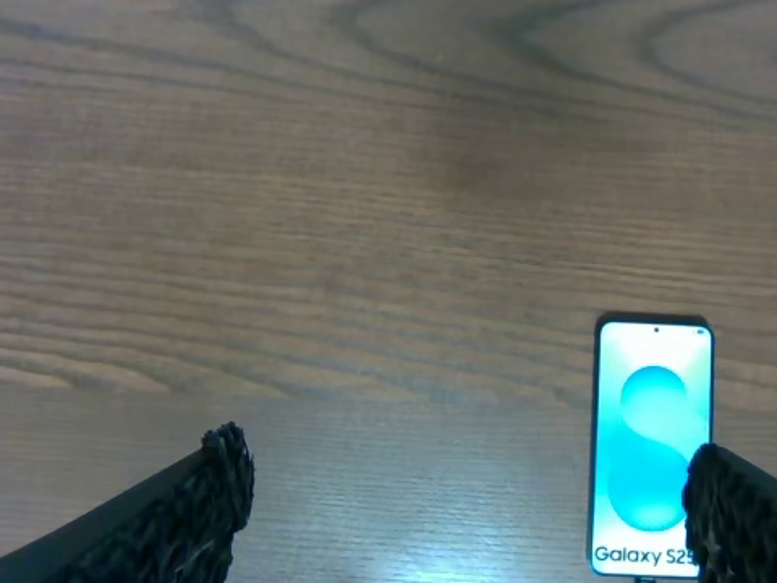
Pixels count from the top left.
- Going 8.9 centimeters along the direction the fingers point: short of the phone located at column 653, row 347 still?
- Yep
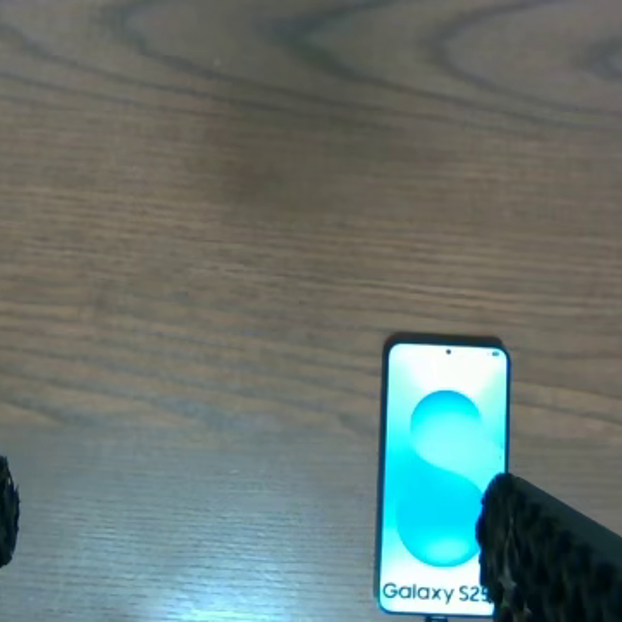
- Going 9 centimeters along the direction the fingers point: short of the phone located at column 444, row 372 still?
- Yep
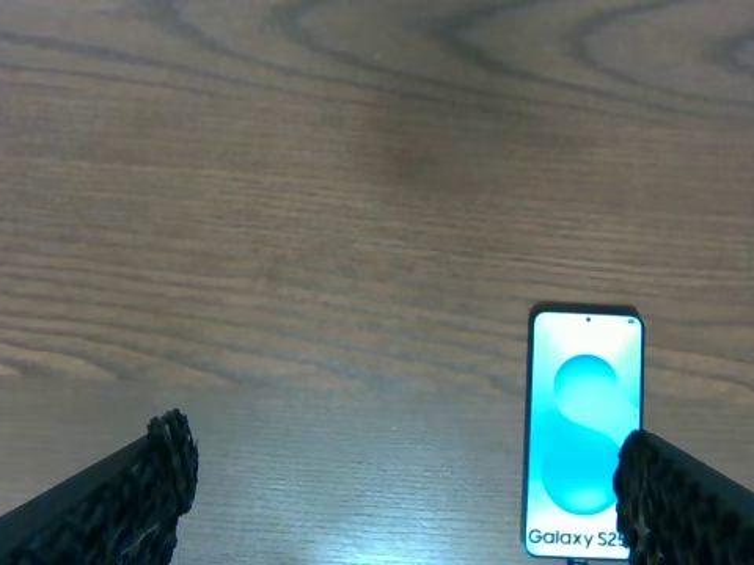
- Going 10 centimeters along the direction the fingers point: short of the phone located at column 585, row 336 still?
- Yep
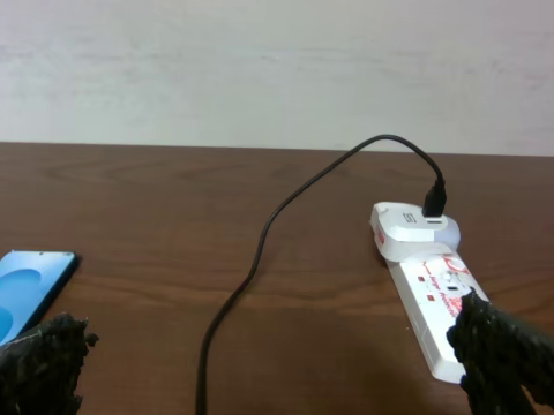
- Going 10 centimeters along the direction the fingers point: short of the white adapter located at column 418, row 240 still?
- Yep
